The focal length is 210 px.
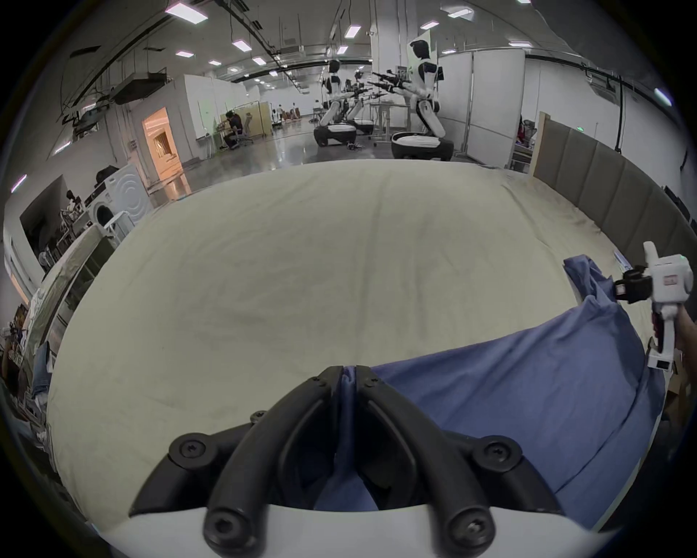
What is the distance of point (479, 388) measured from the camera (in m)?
0.14

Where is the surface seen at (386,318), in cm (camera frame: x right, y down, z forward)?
(4.1, 4.2, 22.1)

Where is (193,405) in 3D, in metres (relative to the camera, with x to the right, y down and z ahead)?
(-0.164, 0.133, 0.150)

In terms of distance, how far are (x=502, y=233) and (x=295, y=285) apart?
393 millimetres

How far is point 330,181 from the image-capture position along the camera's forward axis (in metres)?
0.53

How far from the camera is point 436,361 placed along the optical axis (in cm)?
16.2

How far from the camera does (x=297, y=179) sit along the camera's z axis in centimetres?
56.2

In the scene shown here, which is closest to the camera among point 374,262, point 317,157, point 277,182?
point 374,262

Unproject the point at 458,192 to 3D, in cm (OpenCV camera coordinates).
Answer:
(28.8, -23.0, 46.2)

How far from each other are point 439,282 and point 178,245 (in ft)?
1.78

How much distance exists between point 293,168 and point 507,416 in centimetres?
83.7

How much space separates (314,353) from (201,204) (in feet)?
2.13

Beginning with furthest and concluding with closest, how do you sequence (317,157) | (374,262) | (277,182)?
(317,157) > (277,182) > (374,262)

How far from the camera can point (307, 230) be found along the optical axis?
1.154ft

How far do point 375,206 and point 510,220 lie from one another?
1.057 feet

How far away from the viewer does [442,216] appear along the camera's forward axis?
0.37 m

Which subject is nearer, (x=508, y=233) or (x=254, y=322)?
(x=254, y=322)

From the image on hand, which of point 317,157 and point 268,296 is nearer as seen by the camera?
point 268,296

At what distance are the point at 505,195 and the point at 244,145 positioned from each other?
668.5cm

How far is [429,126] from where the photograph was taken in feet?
5.82

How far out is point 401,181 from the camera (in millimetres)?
512

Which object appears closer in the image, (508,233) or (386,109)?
(508,233)

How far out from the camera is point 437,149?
5.911ft
